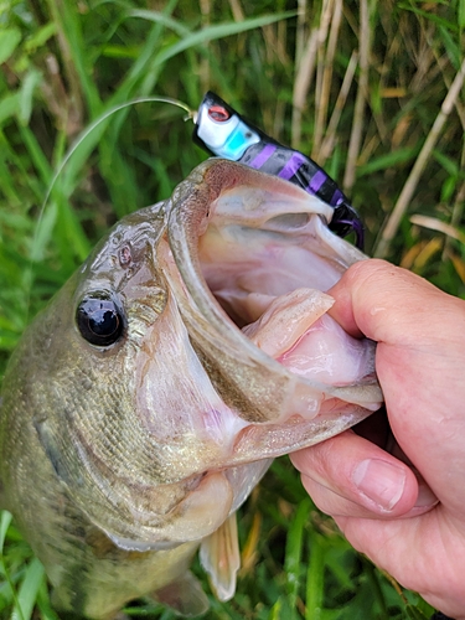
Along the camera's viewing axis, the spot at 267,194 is 212 millimeters out.
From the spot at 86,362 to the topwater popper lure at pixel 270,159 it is 74 millimeters.
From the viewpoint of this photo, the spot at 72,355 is 224 millimeters away.
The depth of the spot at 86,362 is 220 millimeters.
